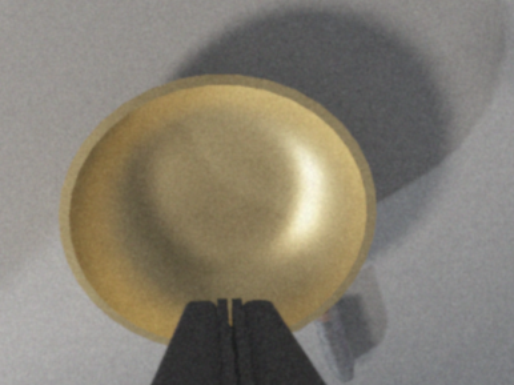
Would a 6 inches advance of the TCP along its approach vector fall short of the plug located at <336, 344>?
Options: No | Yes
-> No
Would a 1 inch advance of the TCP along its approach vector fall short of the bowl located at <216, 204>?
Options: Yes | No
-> Yes
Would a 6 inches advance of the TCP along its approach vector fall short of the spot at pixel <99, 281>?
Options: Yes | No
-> No
